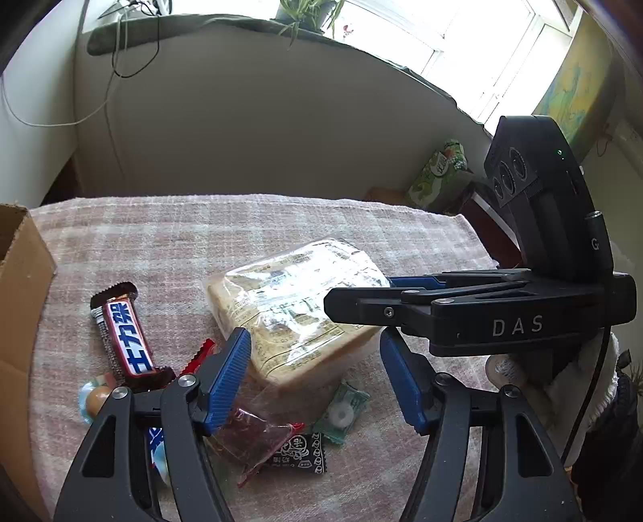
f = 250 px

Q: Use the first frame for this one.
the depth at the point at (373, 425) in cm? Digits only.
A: 15.0
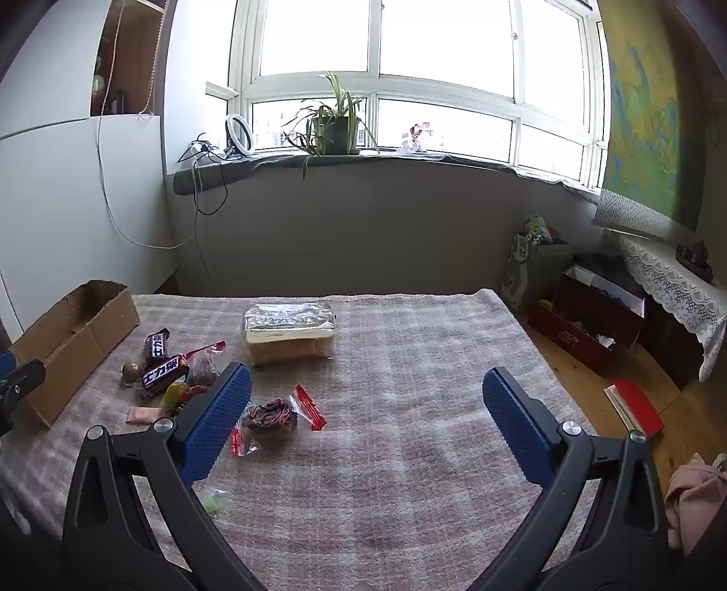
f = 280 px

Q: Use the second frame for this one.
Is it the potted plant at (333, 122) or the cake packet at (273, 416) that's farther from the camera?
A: potted plant
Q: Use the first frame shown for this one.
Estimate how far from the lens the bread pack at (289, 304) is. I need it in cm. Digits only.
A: 14.2
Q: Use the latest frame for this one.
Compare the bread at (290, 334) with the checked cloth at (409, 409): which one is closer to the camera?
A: checked cloth
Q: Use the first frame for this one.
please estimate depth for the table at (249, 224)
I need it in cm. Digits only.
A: 22.2
